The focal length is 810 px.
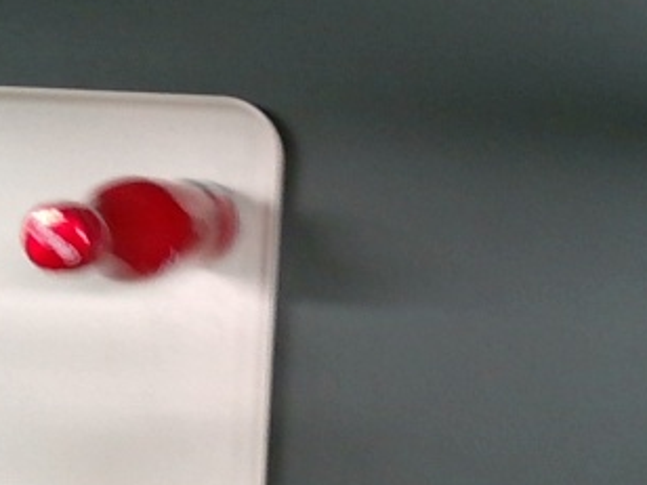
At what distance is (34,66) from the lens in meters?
0.505

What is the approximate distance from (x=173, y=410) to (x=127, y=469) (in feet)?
0.163

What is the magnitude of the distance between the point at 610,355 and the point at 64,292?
336 millimetres

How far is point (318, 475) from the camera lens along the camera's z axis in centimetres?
49.6

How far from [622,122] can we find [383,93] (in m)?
0.140

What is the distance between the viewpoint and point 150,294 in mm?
503

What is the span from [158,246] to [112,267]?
0.023 metres

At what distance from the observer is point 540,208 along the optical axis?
0.473 metres

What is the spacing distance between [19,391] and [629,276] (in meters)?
0.382

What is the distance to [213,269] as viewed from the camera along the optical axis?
49.7 centimetres

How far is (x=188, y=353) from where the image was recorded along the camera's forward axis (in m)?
0.502

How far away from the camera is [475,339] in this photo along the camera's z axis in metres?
0.481

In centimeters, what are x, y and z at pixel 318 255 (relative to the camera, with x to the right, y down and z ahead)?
(-0.3, 0.8, 49.0)

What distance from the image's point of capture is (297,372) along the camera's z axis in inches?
19.47

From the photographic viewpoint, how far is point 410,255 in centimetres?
48.3

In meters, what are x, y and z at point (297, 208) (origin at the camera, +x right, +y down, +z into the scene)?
(-0.016, -0.020, 0.490)

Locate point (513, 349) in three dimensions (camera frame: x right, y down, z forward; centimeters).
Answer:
(11.3, 6.4, 47.8)

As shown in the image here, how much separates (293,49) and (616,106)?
7.55 inches
